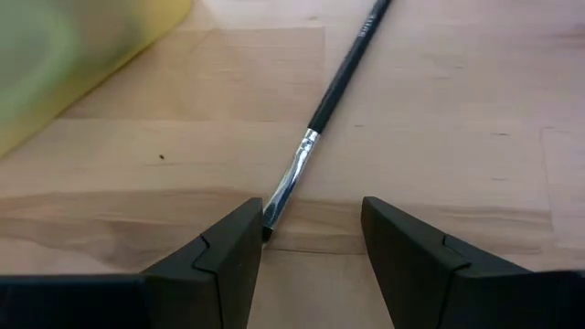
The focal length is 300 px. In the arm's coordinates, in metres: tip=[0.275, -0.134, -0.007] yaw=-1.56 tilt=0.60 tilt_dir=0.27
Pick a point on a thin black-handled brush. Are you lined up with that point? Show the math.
Thin black-handled brush: at (277, 202)
Going straight down, the gripper lands at: (322, 215)
Error right in the image ≈ -0.017 m
Error up in the image ≈ 0.005 m
Image right, in the arm's axes = (cos(yaw), sin(yaw)) = (cos(-1.56), sin(-1.56)) = (0.011, -1.000)
Image up, in the arm's axes = (-sin(yaw), cos(yaw)) = (1.000, 0.011)
Move = error right × image right + error up × image up = -0.017 × (0.011, -1.000) + 0.005 × (1.000, 0.011) = (0.005, 0.017) m
Target = tip + move = (0.275, -0.134) + (0.005, 0.017) = (0.280, -0.117) m
Length of the move = √(0.005² + 0.017²) = 0.018 m
Lined up (within 0.02 m)? 0.018 < 0.02, so yes
